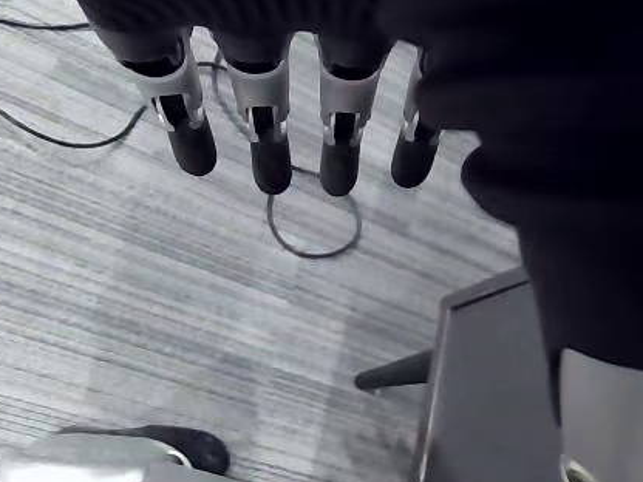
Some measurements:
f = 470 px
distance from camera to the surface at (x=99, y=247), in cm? 57.8 cm
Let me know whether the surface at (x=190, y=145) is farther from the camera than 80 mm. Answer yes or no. yes
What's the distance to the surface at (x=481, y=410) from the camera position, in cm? 34.4 cm
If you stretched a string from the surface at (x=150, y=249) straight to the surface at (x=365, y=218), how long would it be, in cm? 29.8 cm
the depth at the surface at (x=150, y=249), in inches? 23.4 in
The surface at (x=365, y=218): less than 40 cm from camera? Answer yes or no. no
